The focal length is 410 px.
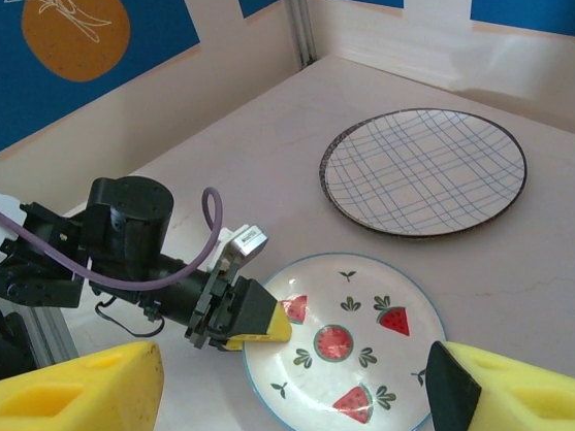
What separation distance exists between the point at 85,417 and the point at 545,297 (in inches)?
18.50

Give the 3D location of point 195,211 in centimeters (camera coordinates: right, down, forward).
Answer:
(-14.4, -0.6, 63.9)

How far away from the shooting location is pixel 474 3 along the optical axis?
589 millimetres

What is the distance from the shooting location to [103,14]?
66.0 cm

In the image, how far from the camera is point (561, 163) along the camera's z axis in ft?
1.766

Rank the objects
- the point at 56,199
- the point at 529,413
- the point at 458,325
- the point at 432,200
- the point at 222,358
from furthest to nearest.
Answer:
the point at 56,199, the point at 432,200, the point at 222,358, the point at 458,325, the point at 529,413

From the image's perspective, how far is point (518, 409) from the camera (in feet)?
0.205

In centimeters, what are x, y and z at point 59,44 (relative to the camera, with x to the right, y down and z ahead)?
(-36.2, -27.1, 64.1)

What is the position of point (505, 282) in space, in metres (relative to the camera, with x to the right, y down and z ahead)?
(0.239, 0.073, 0.441)

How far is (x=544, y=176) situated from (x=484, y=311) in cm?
22.8

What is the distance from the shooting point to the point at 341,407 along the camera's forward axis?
382 mm

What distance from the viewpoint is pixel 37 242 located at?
12.97 inches

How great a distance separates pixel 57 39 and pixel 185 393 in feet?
1.865

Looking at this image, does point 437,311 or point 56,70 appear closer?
point 437,311

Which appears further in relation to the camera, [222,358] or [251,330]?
[222,358]

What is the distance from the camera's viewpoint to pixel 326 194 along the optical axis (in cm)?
55.7

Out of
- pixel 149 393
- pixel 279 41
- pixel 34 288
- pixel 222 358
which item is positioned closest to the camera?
pixel 149 393

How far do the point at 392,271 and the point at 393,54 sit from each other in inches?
18.95

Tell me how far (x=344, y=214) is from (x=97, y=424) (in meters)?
0.474

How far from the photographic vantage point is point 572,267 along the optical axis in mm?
434

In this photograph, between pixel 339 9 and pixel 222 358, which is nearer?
pixel 222 358

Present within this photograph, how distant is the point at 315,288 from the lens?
46.8 centimetres

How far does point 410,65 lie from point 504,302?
493mm
